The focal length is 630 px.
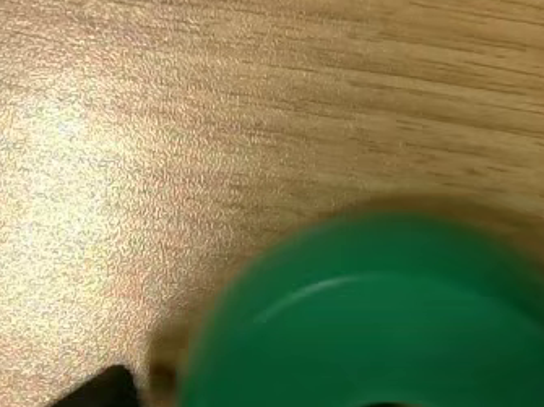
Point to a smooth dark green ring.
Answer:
(388, 336)

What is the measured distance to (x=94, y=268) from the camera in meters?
0.101

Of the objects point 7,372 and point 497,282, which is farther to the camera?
point 7,372

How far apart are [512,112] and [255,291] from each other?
4.3cm

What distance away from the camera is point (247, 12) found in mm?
88

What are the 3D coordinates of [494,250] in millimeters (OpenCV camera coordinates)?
(28, 6, 77)

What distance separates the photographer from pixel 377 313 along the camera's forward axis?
0.074m

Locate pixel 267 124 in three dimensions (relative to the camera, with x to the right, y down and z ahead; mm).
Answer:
(0, -11, 91)

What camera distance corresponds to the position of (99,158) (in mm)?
97

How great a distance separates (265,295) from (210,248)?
0.020 m

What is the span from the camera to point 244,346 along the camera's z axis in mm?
78

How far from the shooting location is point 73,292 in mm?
103

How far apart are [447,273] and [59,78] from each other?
62mm

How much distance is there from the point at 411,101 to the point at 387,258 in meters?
0.025

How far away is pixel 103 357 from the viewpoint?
0.105 meters

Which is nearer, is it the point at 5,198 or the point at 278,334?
the point at 278,334

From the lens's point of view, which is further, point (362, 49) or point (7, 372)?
point (7, 372)

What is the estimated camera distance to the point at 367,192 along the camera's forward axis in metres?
0.091
